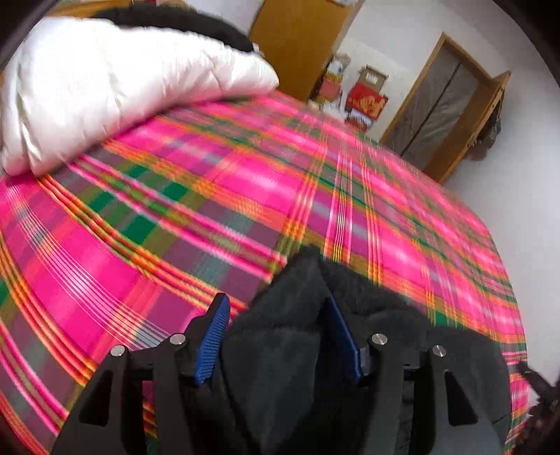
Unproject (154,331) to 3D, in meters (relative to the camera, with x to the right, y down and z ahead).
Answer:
(-0.107, 0.079, 0.154)

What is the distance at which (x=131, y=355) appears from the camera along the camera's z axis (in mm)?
63

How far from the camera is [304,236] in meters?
0.283

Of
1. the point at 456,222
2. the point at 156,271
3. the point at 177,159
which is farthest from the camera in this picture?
the point at 456,222

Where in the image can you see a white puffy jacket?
[104,83]

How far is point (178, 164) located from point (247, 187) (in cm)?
11.6

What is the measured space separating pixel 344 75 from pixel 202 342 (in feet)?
8.503

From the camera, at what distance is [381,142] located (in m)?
2.196

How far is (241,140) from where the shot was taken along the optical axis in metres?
0.405

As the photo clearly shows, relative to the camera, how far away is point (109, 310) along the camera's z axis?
14.5 centimetres

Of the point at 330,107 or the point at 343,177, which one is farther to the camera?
the point at 330,107

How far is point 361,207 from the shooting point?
395 millimetres

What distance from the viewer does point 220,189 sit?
28.6cm

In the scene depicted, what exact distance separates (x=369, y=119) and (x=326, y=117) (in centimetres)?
159.3

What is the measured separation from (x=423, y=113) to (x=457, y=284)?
271.3 centimetres

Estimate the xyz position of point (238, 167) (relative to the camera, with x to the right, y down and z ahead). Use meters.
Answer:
(-0.062, -0.121, 0.334)

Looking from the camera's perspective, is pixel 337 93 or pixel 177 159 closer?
pixel 177 159

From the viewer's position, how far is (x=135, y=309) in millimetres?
158
